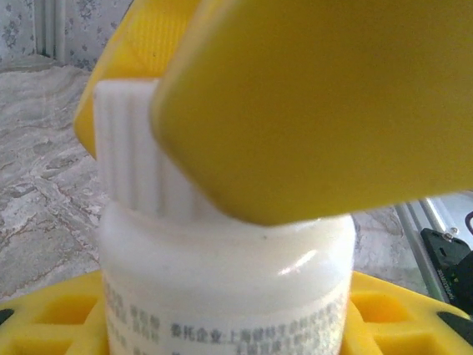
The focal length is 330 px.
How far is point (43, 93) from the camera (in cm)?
52.1
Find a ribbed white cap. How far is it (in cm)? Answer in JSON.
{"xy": [140, 179], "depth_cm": 4.4}
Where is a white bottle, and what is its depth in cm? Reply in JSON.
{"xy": [201, 281], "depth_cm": 4.2}
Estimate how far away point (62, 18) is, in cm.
65.4
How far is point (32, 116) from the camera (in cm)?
46.5
